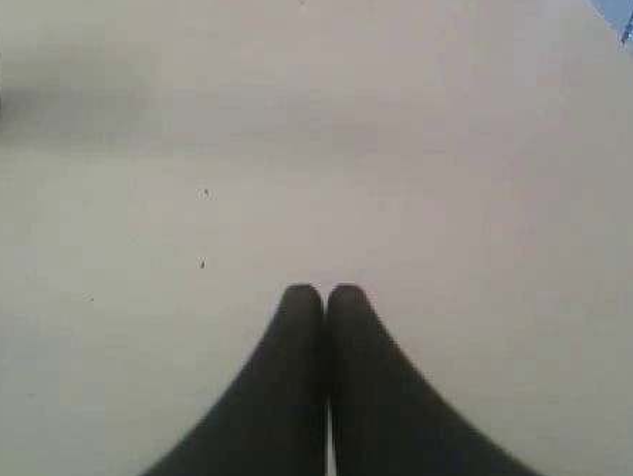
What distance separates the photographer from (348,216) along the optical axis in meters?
0.399

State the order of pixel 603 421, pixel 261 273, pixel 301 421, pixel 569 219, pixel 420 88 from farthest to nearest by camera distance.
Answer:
pixel 420 88
pixel 569 219
pixel 261 273
pixel 603 421
pixel 301 421

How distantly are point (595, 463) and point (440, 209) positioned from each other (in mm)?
162

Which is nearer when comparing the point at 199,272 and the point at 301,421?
the point at 301,421

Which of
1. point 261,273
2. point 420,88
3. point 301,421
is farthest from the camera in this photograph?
point 420,88

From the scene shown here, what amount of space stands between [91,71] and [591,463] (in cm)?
40.0

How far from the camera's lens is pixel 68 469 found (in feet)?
0.895

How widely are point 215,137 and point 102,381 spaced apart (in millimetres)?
192

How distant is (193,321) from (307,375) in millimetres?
250

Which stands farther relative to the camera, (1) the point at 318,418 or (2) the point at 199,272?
(2) the point at 199,272

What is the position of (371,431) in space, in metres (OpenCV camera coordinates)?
(0.006, 0.020, 0.077)

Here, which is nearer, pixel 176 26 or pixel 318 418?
pixel 318 418

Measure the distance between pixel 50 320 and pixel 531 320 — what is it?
0.748 feet

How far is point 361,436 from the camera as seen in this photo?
0.078 m

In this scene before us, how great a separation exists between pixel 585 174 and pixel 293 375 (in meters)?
0.410

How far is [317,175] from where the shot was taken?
0.426 meters

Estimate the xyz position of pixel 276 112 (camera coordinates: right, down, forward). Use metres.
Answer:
(-0.028, -0.086, 0.478)

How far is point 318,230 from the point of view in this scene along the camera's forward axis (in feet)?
1.269

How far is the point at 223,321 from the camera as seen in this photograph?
332mm

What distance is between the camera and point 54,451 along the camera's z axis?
0.277 metres

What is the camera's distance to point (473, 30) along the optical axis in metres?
0.610

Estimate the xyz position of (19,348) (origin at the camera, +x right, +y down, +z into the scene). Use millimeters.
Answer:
(-129, 48, 311)

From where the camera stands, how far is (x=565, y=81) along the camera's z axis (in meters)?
0.551
